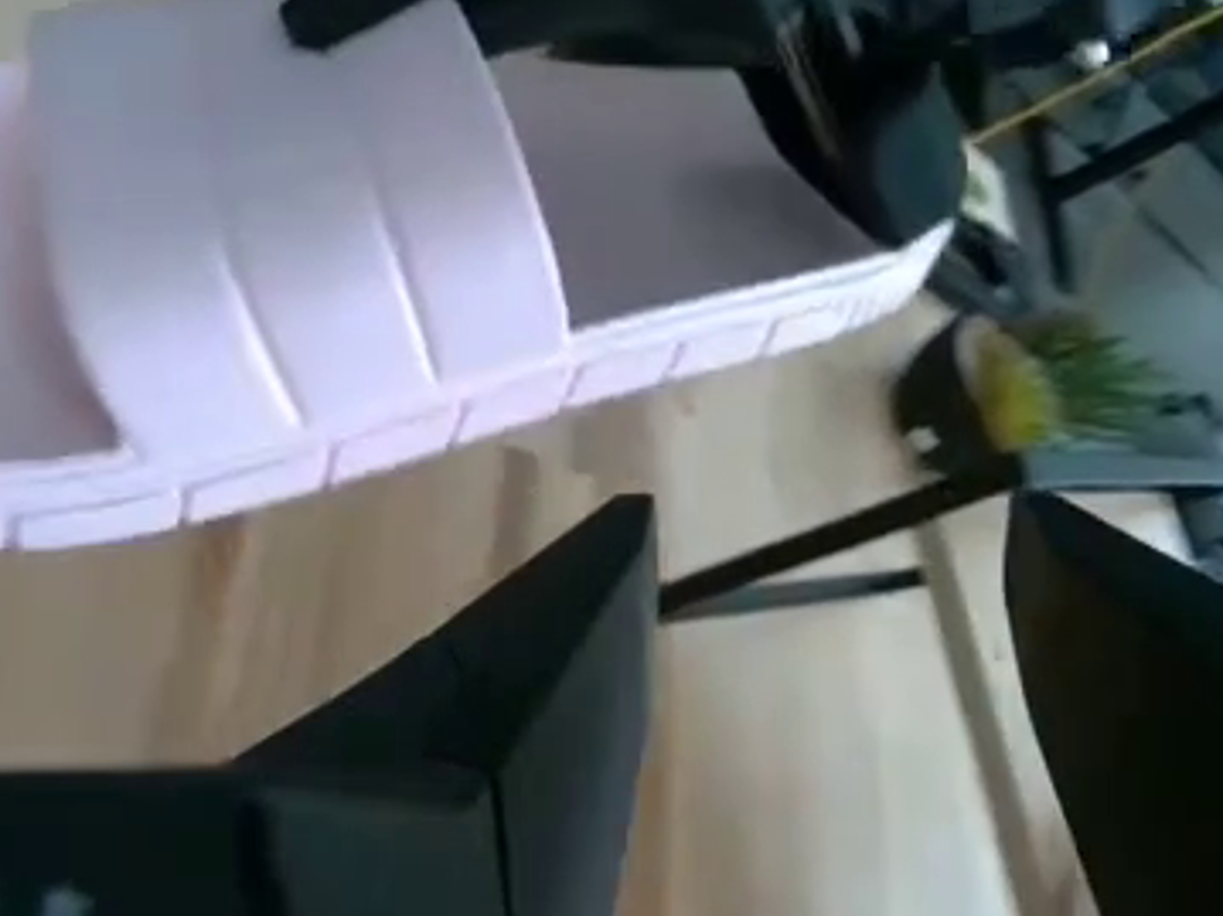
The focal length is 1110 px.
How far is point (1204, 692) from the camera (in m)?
0.07
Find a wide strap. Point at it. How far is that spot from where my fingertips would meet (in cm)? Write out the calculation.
Where the fingertips would meet: pixel (852, 536), depth ≈ 10.9 cm
Wide strap: pixel (301, 260), depth ≈ 17.5 cm
Ahead = object depth − fingertip depth = 17.5 − 10.9 = 6.6 cm
Right of the fingertips ≈ -8.1 cm
Down from the fingertips ≈ -3.3 cm
Total distance = √(ahead² + right² + down²) = √(6.6² + (-8.1)² + (-3.3)²) = 11.0 cm
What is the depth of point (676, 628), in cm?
44.6
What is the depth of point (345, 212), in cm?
17.8
